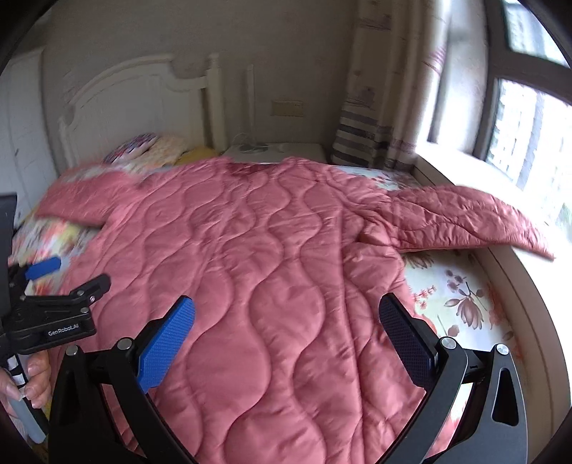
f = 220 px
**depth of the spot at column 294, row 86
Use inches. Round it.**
approx. 40 in

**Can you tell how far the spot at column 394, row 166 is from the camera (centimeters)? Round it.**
approx. 58 cm

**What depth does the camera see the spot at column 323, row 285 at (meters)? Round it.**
approx. 0.24 m

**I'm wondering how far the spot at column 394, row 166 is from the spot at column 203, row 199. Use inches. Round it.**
approx. 21 in

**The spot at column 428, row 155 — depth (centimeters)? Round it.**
approx. 52 cm

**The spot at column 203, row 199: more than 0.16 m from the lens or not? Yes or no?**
yes

